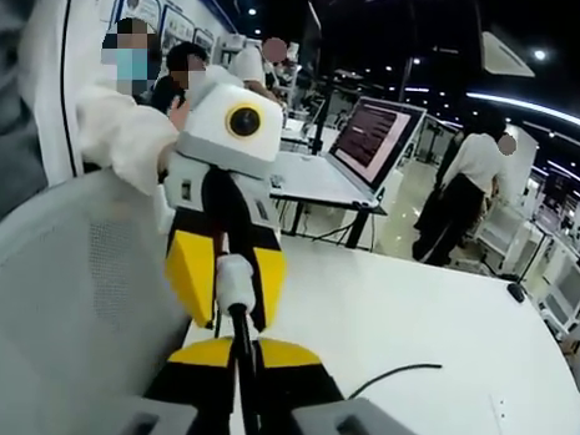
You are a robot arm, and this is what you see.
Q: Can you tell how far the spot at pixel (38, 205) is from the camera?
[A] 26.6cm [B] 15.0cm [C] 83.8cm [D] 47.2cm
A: [B] 15.0cm
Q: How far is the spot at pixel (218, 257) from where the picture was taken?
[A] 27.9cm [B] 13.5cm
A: [B] 13.5cm
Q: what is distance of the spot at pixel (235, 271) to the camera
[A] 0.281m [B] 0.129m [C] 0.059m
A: [B] 0.129m
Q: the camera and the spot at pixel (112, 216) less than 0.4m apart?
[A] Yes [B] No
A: [A] Yes
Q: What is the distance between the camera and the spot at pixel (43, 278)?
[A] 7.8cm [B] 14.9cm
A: [B] 14.9cm
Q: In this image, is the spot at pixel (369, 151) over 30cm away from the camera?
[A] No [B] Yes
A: [B] Yes
